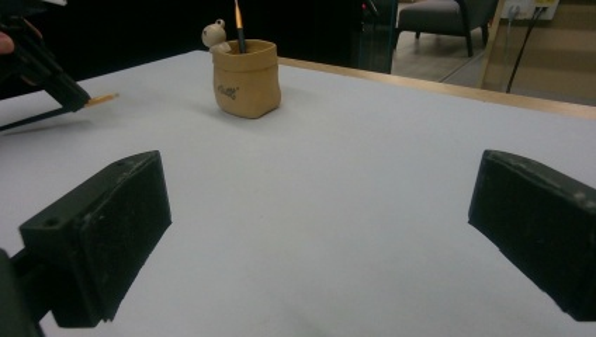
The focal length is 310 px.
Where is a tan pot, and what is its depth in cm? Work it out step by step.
Position in the image: (246, 77)
Edges: (244, 39), (248, 118)
Span in the image = sqrt((248 - 244)^2 + (118 - 39)^2) = 79 px
Actual span: about 9.3 cm
Depth = focal length * actual span / span in the image = 310 * 9.3 / 79 = 36.5 cm
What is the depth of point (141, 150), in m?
0.322
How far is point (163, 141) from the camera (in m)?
0.337
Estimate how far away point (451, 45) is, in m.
3.435
